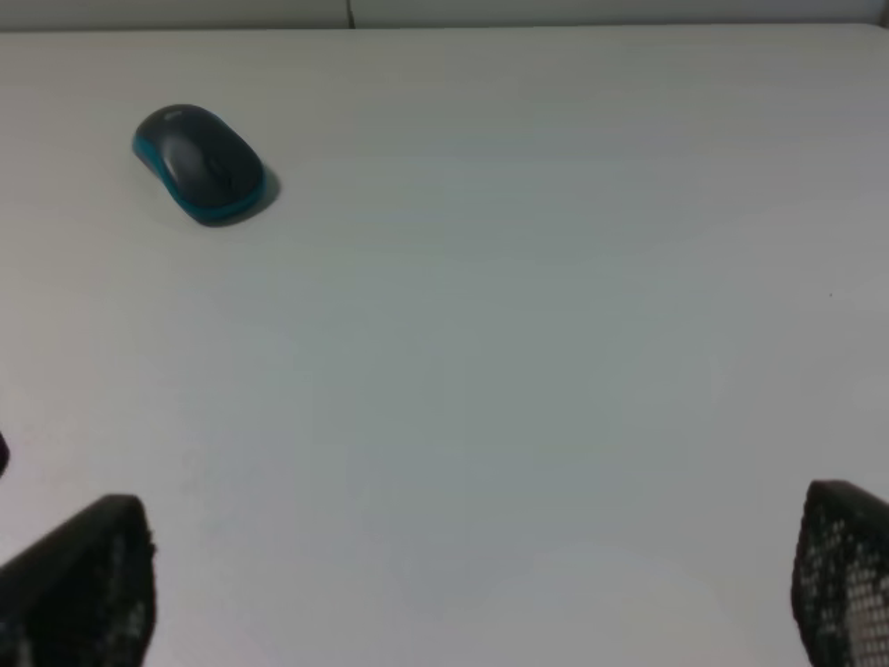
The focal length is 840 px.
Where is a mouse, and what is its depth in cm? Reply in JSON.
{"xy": [209, 167], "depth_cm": 50.8}
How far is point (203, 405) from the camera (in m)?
0.45
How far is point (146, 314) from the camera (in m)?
0.48
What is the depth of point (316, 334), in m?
0.48
